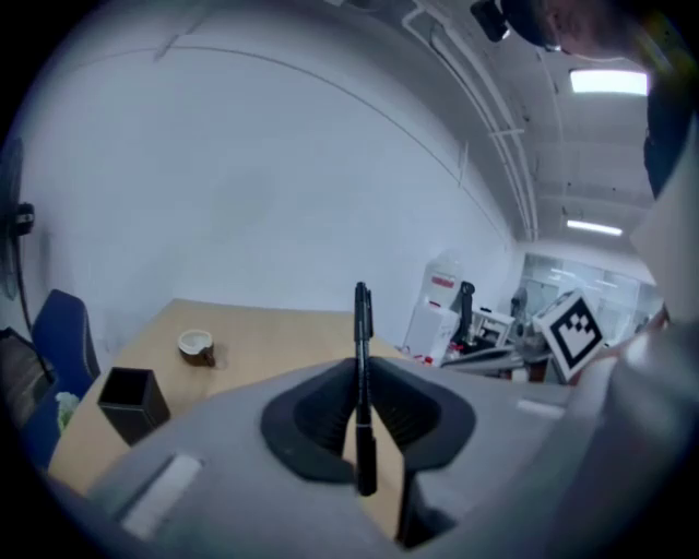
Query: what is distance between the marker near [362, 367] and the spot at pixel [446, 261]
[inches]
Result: Approx. 55.2 inches
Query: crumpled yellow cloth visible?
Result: Nope
